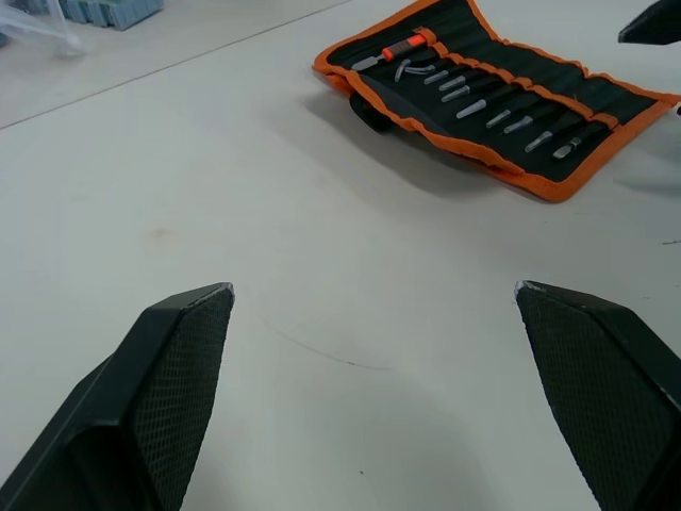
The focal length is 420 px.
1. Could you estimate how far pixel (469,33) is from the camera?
Depth: 32.6 cm.
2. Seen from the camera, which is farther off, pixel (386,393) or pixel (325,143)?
Pixel (325,143) is the farther one.
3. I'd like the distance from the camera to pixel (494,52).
About 31.0 cm from the camera.
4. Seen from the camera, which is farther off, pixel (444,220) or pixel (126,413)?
The farther one is pixel (444,220).
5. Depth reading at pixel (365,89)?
That's 25.0 cm.
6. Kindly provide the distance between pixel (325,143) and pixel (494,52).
Estimated: 16.5 cm.
